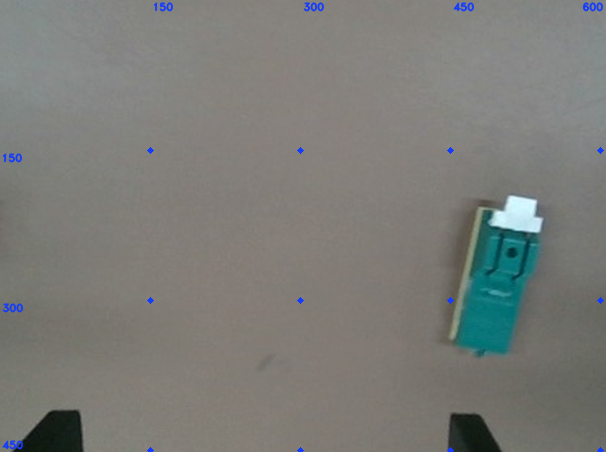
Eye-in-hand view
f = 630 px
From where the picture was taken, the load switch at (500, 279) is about 51 centimetres away.
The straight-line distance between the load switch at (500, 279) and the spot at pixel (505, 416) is 14 centimetres.
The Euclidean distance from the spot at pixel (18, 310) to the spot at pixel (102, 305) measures 8 centimetres.
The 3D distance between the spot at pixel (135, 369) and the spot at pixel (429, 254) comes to 29 centimetres.
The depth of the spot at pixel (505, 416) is 57 centimetres.
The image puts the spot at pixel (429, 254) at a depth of 55 centimetres.
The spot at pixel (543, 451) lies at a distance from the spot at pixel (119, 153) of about 47 centimetres.
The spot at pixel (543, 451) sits 57 centimetres from the camera.
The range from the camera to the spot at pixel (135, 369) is 57 centimetres.
